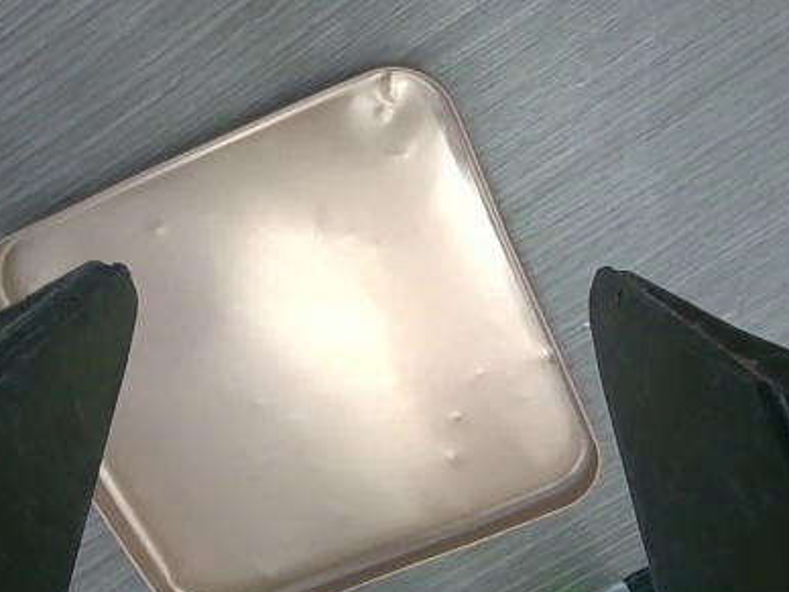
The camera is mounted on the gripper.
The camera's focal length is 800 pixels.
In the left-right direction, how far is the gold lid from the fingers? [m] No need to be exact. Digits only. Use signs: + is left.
0.02
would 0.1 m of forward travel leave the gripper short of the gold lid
no
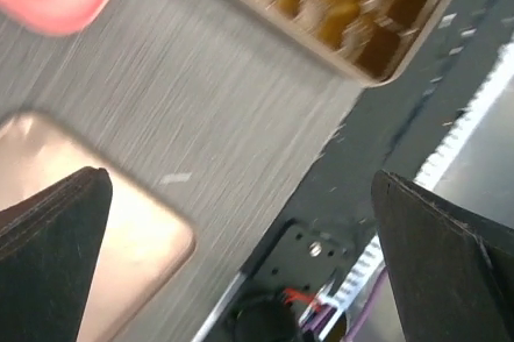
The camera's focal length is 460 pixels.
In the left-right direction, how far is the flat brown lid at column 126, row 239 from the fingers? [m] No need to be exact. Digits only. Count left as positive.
0.10
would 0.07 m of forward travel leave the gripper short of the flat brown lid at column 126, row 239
yes
